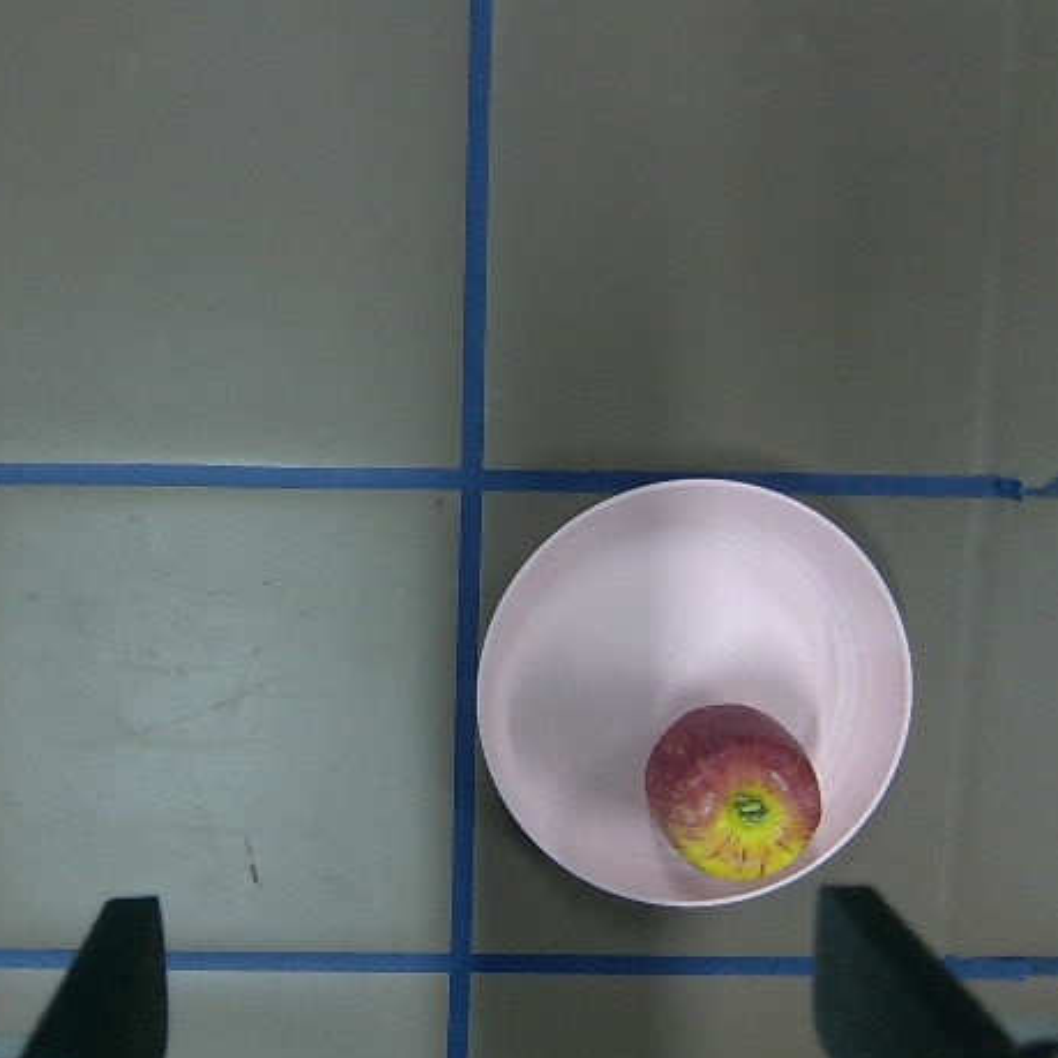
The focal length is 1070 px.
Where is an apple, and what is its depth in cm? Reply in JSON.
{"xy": [731, 780], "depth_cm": 44.6}
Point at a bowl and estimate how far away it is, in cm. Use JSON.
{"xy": [685, 595], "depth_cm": 50.6}
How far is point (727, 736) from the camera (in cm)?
45.8
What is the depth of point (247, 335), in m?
0.50
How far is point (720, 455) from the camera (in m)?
0.50
